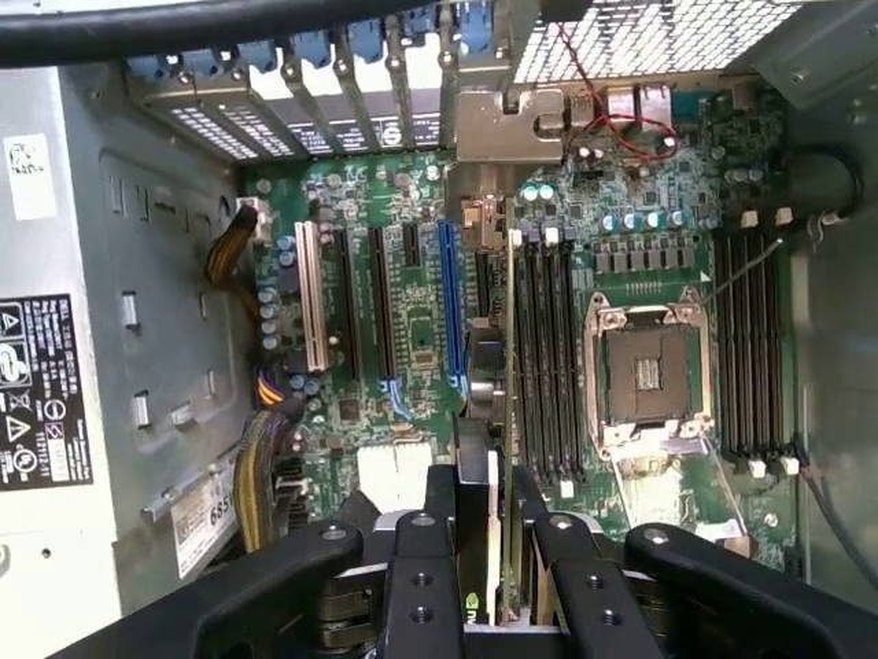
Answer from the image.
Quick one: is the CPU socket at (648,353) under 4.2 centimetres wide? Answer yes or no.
No
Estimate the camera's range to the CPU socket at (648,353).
~32.4 centimetres
